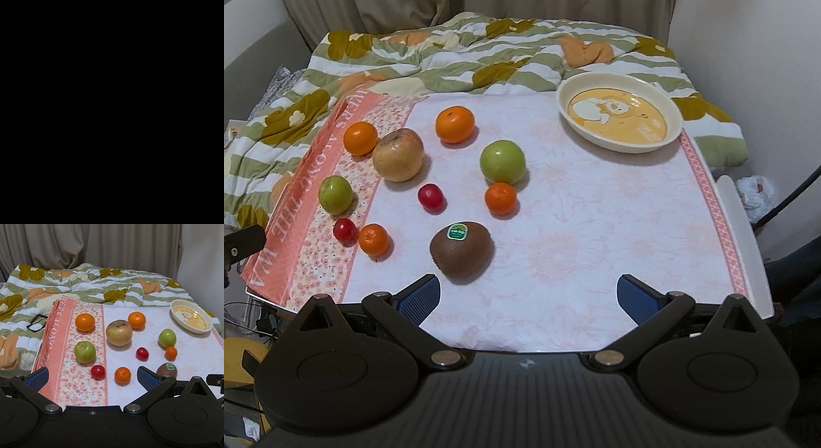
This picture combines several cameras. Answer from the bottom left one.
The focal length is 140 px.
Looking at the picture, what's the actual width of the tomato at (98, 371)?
32 mm
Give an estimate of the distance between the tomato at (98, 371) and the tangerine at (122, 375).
56 mm
